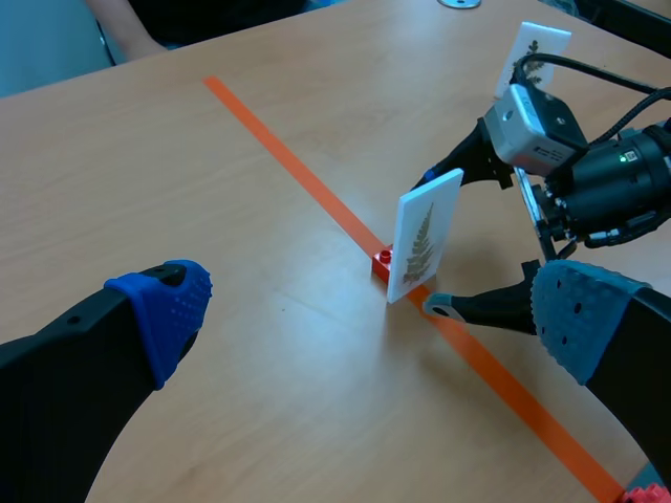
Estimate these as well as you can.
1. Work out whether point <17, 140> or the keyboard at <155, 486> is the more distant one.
Keyboard not found
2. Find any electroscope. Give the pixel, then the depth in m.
Not in the image
3. Point to a card, then give the depth in m.
<424, 234>, 0.289 meters
